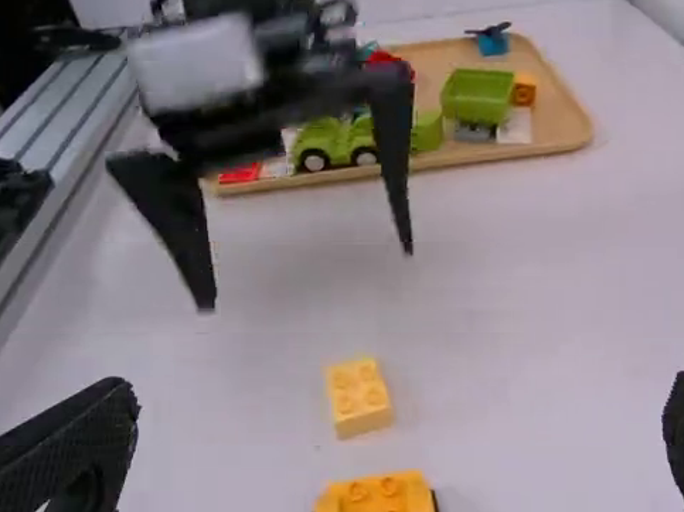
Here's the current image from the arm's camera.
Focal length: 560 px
Would you need to subtract from the tray seen at 561,125's x-coordinate to reach the centre's x? -> Yes.
If a second camera were placed far out along the first camera's view direction, facing back at it, which object would it see as closer, the pale yellow plastic block seen at 357,388 or the green car seen at 329,143? -> The green car.
Reading the picture upward from its lower edge, which comes last, the pale yellow plastic block seen at 357,388 or the green car seen at 329,143? -> The green car.
